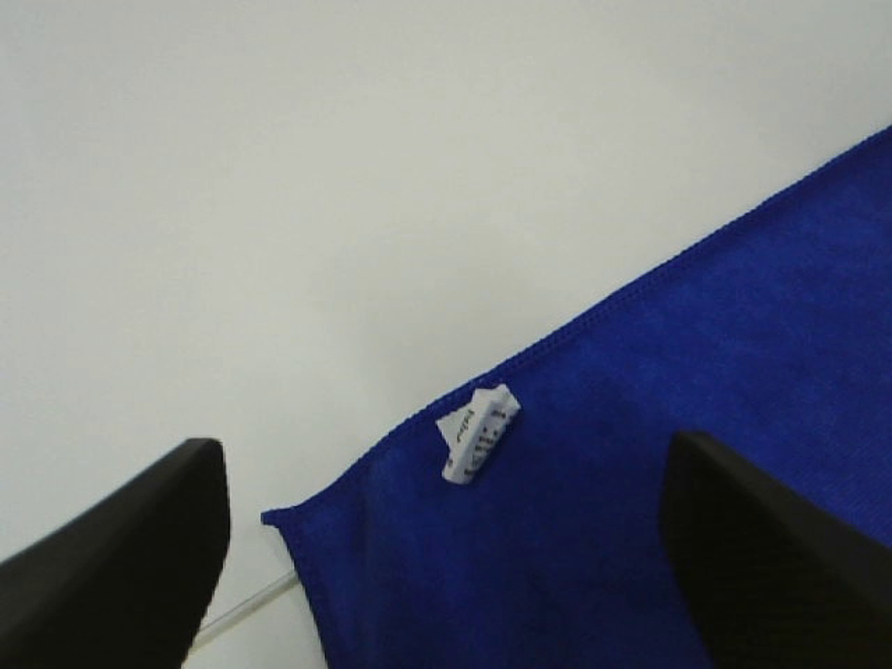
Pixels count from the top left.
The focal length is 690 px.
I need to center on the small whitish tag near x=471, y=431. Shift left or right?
Right
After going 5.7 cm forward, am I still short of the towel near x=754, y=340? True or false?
True
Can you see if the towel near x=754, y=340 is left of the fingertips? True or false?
False
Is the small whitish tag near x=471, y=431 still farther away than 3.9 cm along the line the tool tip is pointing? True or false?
True
